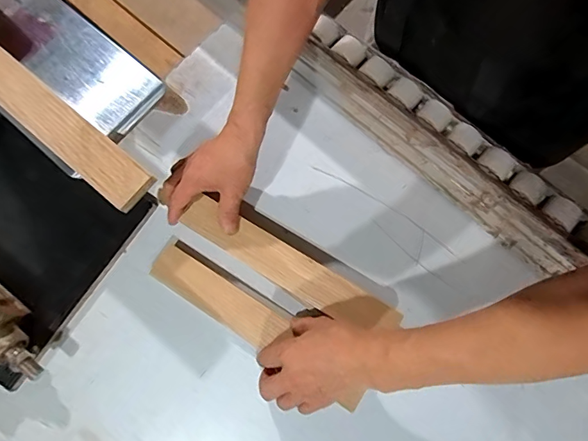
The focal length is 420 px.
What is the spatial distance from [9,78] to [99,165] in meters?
0.15

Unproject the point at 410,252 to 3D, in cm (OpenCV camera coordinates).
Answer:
(15.2, 4.1, 54.5)

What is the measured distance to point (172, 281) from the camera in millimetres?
546

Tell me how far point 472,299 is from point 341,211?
20.1 centimetres

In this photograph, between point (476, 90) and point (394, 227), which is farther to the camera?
point (394, 227)

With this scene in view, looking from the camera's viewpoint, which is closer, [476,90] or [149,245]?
[476,90]

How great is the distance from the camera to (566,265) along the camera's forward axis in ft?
1.48

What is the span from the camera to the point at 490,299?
52.2 centimetres

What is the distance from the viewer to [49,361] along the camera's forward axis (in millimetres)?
555

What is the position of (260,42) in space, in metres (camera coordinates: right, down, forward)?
(-0.033, -0.180, 0.421)

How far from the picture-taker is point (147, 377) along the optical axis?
0.54 meters

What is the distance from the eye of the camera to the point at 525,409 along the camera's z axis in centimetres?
50.6

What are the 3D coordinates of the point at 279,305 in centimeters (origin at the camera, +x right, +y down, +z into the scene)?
(-1.6, 10.6, 54.4)

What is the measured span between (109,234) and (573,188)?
4.753 ft

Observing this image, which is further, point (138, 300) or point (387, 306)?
point (138, 300)

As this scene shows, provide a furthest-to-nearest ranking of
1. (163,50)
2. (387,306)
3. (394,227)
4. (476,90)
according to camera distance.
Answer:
(163,50) → (394,227) → (387,306) → (476,90)

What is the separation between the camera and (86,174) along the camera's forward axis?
1.445 ft

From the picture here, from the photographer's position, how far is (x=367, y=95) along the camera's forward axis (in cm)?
47.7

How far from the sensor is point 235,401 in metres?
0.53

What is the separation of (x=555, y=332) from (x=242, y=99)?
35.8 cm

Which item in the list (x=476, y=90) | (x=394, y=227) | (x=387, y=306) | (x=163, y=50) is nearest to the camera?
(x=476, y=90)

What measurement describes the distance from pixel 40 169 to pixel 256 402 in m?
0.43

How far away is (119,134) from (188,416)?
0.34 metres
